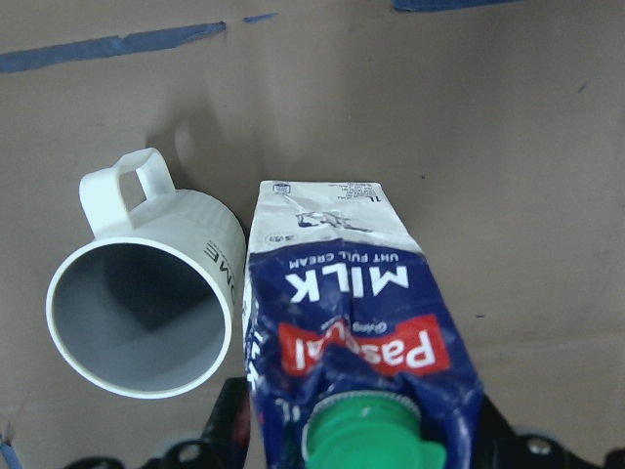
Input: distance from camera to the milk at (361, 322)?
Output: 13.8 cm.
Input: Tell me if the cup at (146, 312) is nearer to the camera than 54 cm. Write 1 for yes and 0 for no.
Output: 1
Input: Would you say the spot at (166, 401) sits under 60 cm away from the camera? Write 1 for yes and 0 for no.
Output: 1
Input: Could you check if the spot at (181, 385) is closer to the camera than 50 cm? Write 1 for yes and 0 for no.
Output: 1
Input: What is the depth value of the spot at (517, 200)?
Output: 28.7 cm.
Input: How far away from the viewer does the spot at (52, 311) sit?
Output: 19.1 cm.
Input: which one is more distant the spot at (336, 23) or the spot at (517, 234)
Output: The spot at (517, 234).
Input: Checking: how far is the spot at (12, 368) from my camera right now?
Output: 31.3 cm.
